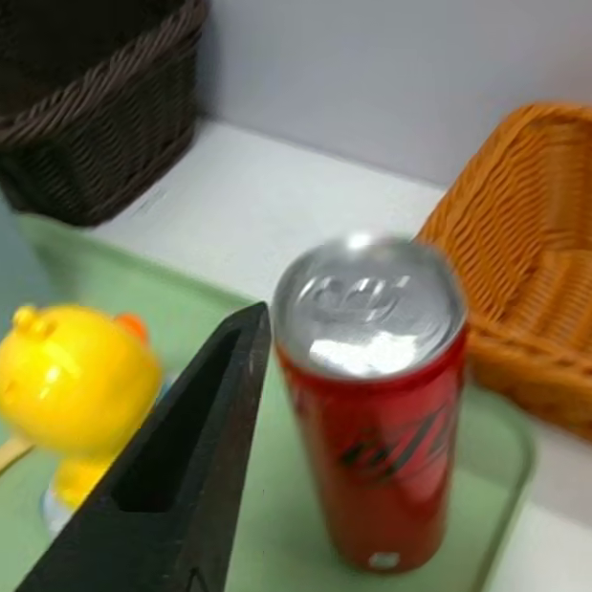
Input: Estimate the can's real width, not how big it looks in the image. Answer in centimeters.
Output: 4.9
